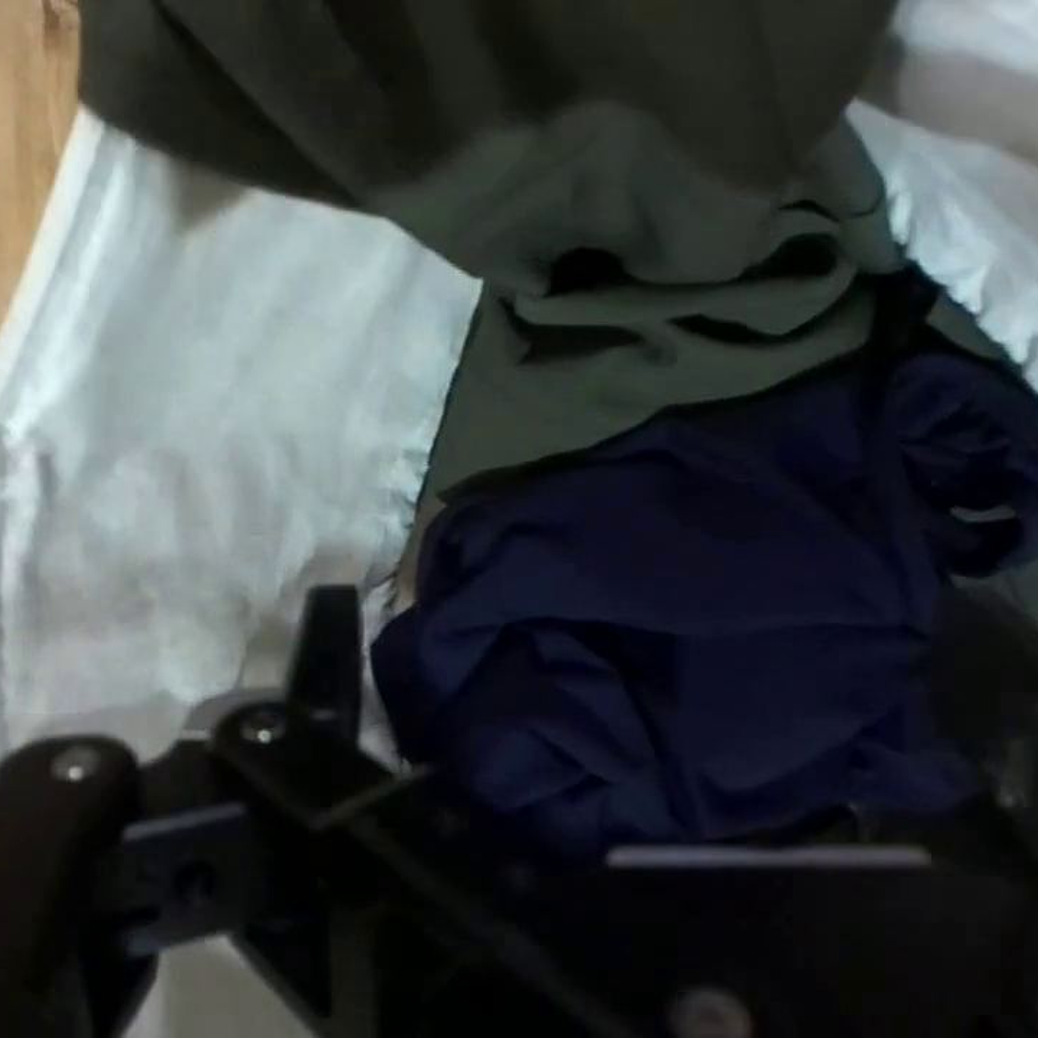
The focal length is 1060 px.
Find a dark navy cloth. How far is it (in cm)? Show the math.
Location: (649, 661)
Endpoints: (702, 415), (755, 831)
Size in the image = sqrt((755 - 702)^2 + (831 - 415)^2) = 419 px
Physical size ≈ 14.7 cm
Depth = focal length * physical size / size in the image = 1060 * 14.7 / 419 = 37.2 cm
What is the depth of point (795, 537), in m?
0.342
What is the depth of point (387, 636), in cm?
37.6
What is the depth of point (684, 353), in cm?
31.9
